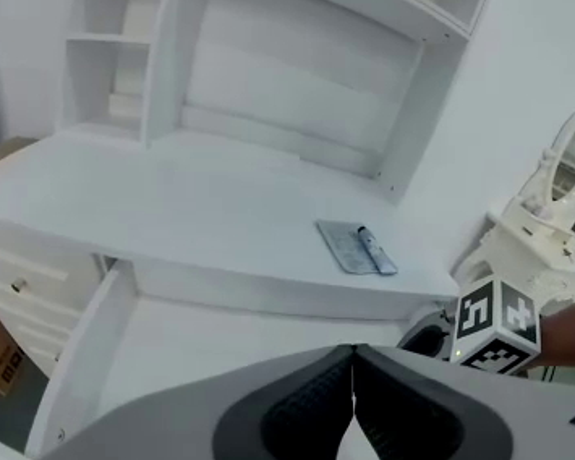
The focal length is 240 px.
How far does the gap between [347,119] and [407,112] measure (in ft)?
0.66

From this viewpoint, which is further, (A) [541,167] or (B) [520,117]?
(A) [541,167]

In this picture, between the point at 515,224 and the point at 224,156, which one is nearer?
the point at 224,156

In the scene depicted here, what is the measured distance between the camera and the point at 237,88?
726 mm

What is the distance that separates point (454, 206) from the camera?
3.145 feet

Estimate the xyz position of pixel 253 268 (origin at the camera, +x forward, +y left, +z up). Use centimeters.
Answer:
(33.5, 4.6, -5.1)

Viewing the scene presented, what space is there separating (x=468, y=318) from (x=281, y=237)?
297 mm

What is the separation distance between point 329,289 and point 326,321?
13.2 cm

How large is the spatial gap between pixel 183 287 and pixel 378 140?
751mm

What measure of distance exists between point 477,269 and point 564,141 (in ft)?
2.83

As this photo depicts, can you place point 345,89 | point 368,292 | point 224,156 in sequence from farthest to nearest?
point 345,89 → point 224,156 → point 368,292

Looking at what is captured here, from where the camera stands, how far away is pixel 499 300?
0.16m

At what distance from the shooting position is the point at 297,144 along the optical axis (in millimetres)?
800

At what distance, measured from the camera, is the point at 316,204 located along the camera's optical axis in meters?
0.54

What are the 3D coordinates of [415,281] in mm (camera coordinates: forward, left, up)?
(384, -220, -92)

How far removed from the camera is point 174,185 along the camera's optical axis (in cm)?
46.9

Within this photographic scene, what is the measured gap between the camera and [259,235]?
0.40m

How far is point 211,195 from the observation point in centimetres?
47.0

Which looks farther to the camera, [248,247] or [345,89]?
[345,89]

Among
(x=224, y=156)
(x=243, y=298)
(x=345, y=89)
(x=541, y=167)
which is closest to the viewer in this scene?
(x=243, y=298)

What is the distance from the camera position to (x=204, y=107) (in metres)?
0.76

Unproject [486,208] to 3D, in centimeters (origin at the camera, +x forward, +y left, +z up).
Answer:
(96.4, -98.8, 11.1)

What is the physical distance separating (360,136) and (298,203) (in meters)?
0.44
